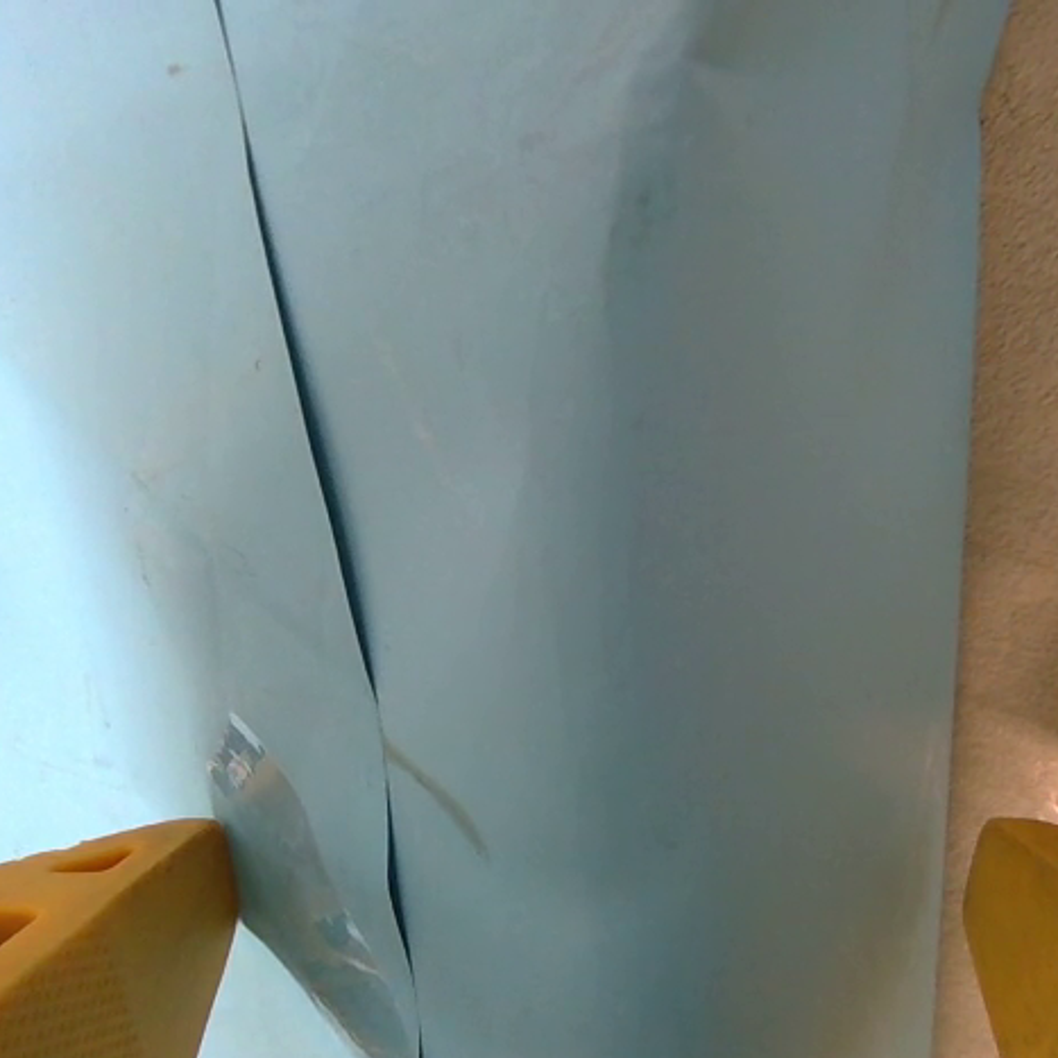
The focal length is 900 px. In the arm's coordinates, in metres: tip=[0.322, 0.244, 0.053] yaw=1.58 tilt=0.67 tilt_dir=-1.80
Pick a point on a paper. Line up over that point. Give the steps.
Paper: at (624, 451)
Where the gripper would land: (601, 860)
Gap right in the image ≈ 0.005 m
Gap up in the image ≈ 0.045 m
Image right, in the arm's axes = (cos(yaw), sin(yaw)) = (cos(1.58), sin(1.58)) = (-0.009, 1.000)
Image up, in the arm's axes = (-sin(yaw), cos(yaw)) = (-1.000, -0.009)
Move = gap right × image right + gap up × image up = 0.005 × (-0.009, 1.000) + 0.045 × (-1.000, -0.009) = (-0.045, 0.005) m
New position = tip + move = (0.322, 0.244) + (-0.045, 0.005) = (0.277, 0.249) m
Length of the move = √((-0.045)² + 0.005²) = 0.045 m
Lined up already (within 0.02 m)? 0.045 ≥ 0.02, so no
